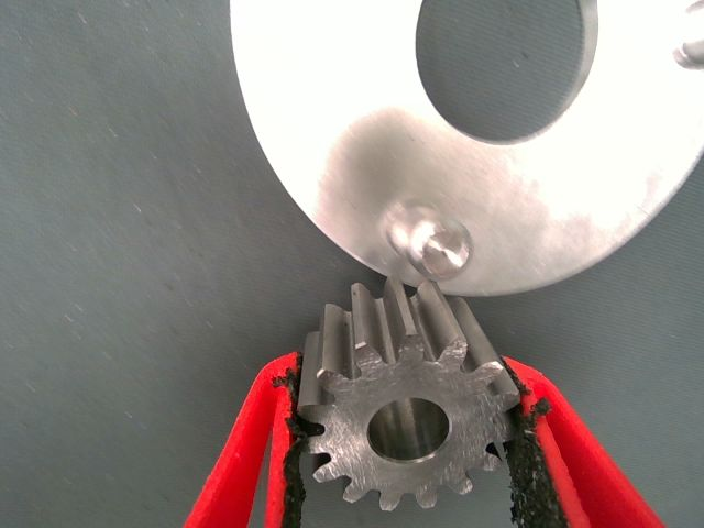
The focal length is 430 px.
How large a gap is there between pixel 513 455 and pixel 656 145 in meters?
0.10

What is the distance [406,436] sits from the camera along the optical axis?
8.5 centimetres

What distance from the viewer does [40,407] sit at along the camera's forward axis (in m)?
0.12

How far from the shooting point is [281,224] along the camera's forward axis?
0.391ft

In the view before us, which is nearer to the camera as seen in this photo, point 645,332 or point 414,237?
point 414,237

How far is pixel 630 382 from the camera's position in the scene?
15.3 centimetres

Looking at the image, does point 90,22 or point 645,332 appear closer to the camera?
point 90,22

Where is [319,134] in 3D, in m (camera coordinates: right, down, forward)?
(-0.010, -0.034, 0.108)

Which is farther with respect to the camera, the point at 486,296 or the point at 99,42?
the point at 486,296

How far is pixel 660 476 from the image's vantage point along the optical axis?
16.8 cm

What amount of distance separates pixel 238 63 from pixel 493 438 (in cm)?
10.0

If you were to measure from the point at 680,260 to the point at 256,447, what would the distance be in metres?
0.15

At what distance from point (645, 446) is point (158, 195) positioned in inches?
7.55

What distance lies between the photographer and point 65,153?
0.11 metres

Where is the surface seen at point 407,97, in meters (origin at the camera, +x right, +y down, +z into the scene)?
(0.012, -0.043, 0.108)

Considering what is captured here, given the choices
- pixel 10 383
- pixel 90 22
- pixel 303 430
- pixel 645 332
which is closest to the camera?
pixel 303 430

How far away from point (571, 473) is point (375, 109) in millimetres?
89

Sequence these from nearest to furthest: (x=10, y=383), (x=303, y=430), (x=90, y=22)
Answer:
1. (x=303, y=430)
2. (x=90, y=22)
3. (x=10, y=383)

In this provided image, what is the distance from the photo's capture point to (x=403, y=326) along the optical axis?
0.251 feet

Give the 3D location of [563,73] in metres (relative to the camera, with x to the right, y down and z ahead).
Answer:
(0.057, -0.055, 0.118)

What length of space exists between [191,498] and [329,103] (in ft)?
0.43

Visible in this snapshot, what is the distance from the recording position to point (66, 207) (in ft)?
0.36

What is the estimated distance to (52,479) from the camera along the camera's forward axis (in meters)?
0.13
